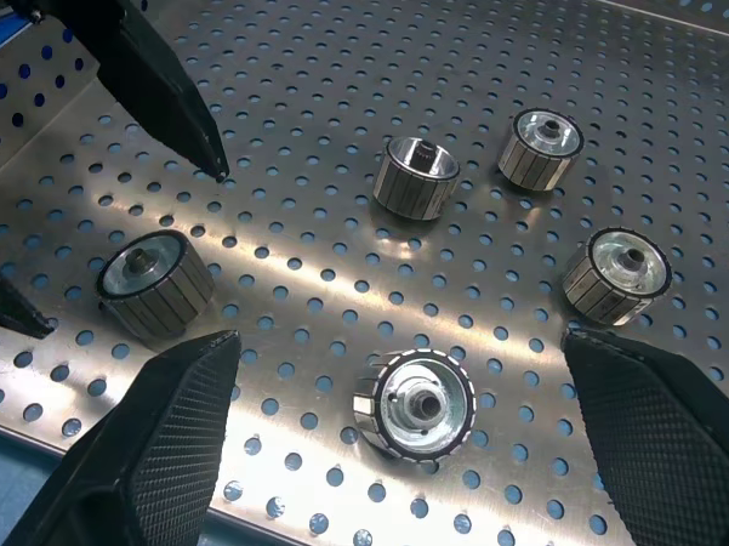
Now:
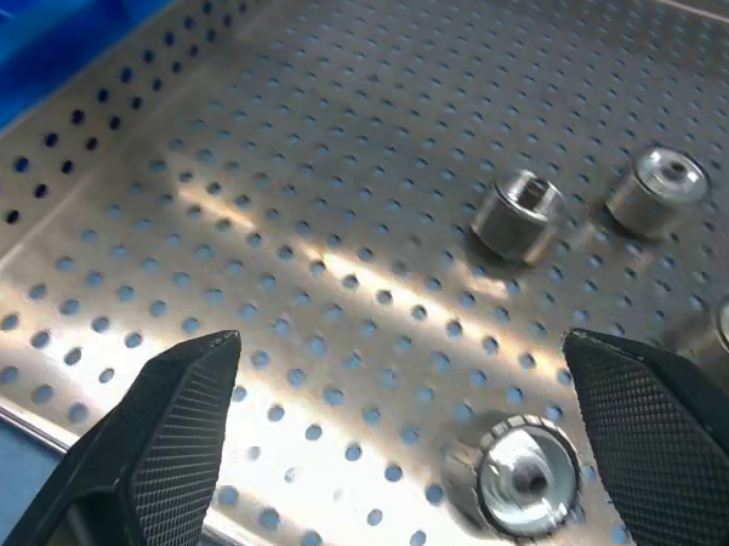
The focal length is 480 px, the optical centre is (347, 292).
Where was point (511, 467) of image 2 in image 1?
[406, 394]
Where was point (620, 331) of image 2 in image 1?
[515, 276]
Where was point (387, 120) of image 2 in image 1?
[292, 104]
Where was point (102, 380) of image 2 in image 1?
[21, 364]
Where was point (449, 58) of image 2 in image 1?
[349, 44]
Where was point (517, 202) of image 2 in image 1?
[408, 164]
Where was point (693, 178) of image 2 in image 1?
[568, 135]
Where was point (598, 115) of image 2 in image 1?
[490, 88]
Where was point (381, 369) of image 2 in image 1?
[294, 328]
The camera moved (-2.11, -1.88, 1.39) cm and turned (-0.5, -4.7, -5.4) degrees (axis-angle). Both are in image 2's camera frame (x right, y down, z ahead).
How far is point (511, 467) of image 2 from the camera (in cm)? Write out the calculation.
Match in image 1: (406, 394)
Lens distortion: small
Corrected for the turn = (406, 394) rotated by (0.5, 4.7, 5.4) degrees = (436, 398)
Disparity in x = 436 - 511 = -75 px
Pixels from centre = 436 - 347 = 89 px
Depth = (focal length * move right - pixels from centre * move ahead) / disparity = (480 * (-2.11) - 89 * 1.39) / (-75) = (-1012.8 - 123.71) / (-75) = -1136.51 / (-75) = 15.2 cm
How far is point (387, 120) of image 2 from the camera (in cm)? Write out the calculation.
Match in image 1: (292, 104)
Lens distortion: small
Corrected for the turn = (292, 104) rotated by (0.5, 4.7, 5.4) degrees = (350, 98)
Disparity in x = 350 - 387 = -37 px
Pixels from centre = 350 - 347 = 3 px
Depth = (focal length * move right - pixels from centre * move ahead) / disparity = (480 * (-2.11) - 3 * 1.39) / (-37) = (-1012.8 - 4.17) / (-37) = -1016.97 / (-37) = 27.5 cm
